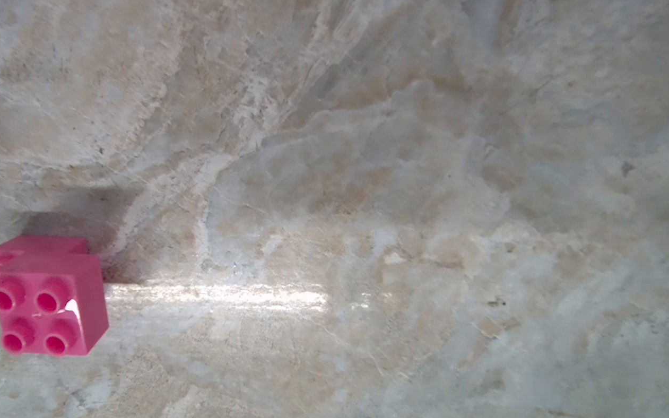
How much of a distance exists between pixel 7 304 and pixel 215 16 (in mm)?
123

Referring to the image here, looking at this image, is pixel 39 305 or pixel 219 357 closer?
pixel 39 305

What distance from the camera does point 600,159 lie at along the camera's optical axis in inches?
6.39

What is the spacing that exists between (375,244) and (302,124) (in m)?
0.057

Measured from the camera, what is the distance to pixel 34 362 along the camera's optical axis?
0.512ft

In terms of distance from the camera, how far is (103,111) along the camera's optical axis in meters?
0.136

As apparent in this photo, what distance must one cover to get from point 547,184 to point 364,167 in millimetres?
74

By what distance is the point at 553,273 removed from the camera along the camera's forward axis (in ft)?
0.565

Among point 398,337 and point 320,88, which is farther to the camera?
point 398,337

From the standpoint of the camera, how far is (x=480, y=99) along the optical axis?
0.152m

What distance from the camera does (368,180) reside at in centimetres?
15.4

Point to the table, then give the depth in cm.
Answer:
(504, 206), 16.3 cm

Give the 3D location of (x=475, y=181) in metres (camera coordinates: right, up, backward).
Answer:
(0.055, 0.010, -0.159)

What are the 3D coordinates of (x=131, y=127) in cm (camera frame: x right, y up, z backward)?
(-8.3, 3.1, -13.8)

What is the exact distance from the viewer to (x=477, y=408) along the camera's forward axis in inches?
7.34

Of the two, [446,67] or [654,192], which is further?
[654,192]

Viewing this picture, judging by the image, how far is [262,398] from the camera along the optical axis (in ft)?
0.569

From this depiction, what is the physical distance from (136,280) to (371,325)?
11.2cm
